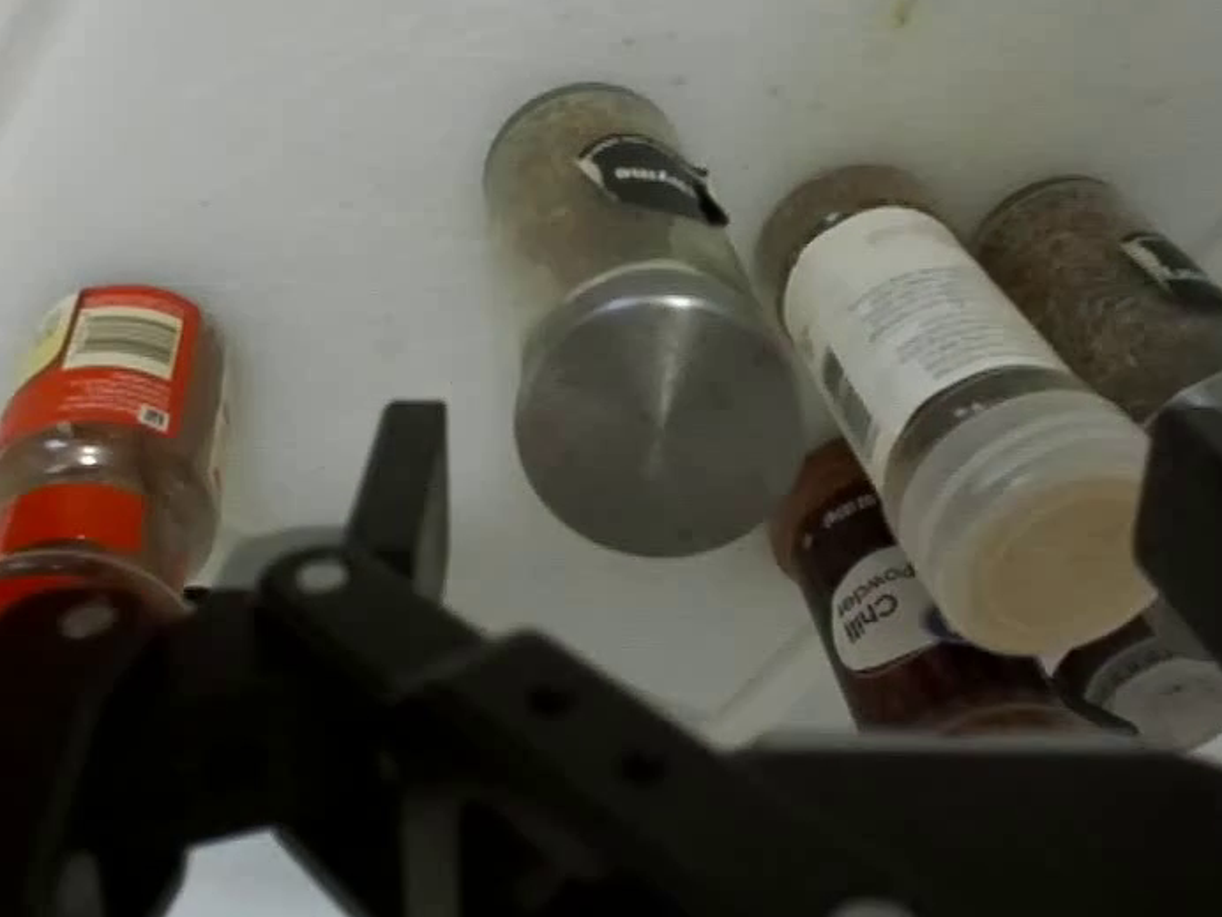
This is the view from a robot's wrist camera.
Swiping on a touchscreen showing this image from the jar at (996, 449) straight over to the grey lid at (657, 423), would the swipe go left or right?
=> Left
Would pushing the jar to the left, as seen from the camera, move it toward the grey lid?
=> Yes
